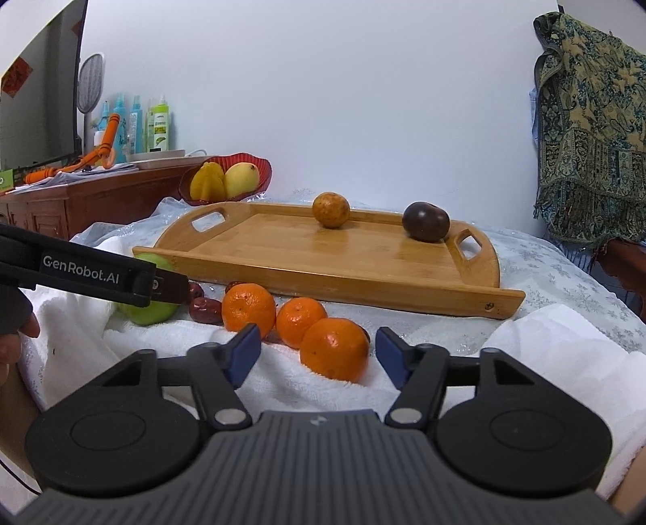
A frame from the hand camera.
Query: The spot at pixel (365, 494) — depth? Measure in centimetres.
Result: 3.6 cm.
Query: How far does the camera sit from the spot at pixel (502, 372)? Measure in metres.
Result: 0.075 m.
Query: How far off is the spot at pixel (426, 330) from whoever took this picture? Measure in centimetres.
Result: 21.1 cm.
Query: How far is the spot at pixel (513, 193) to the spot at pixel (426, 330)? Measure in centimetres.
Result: 68.4 cm.
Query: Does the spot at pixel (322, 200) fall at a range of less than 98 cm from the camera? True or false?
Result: True.
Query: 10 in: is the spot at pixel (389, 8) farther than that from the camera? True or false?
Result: True.
